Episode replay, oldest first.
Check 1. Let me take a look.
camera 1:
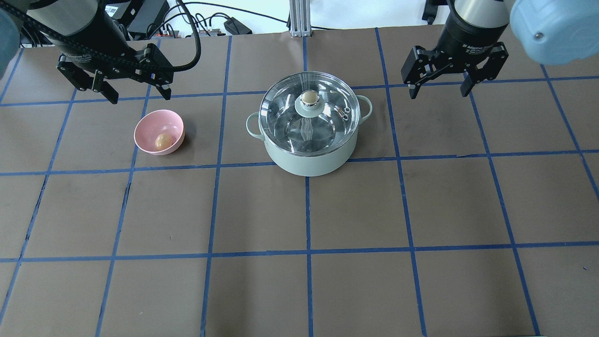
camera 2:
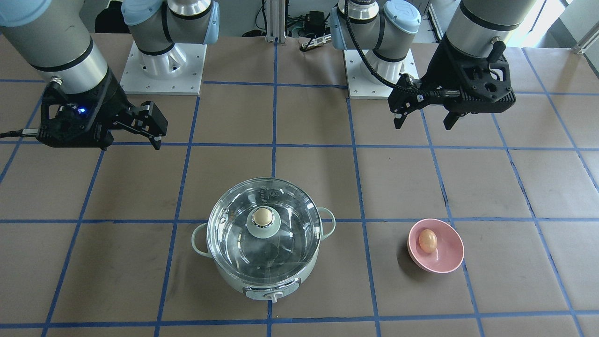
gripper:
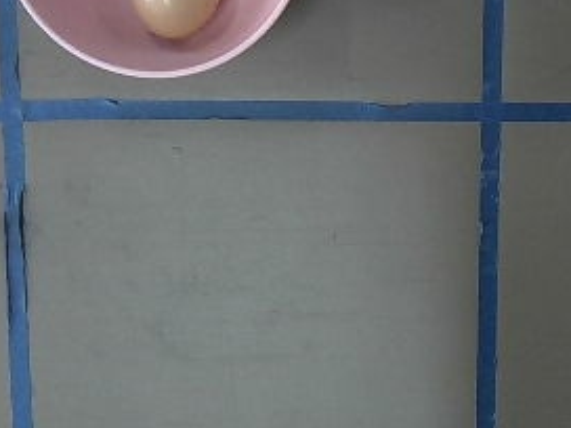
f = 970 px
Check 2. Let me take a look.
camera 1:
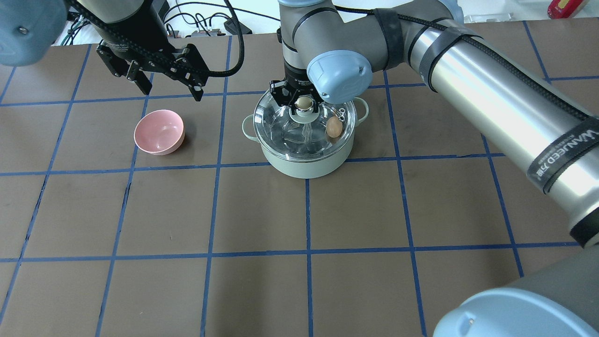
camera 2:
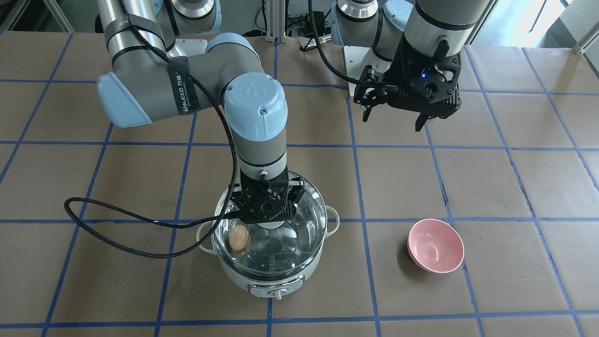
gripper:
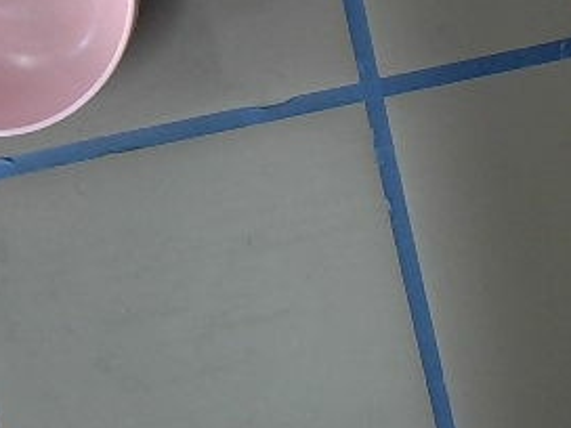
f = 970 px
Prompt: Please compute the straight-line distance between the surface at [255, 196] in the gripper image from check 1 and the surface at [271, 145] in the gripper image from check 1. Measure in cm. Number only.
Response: 2.7

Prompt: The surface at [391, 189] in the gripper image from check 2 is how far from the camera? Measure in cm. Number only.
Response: 49.9

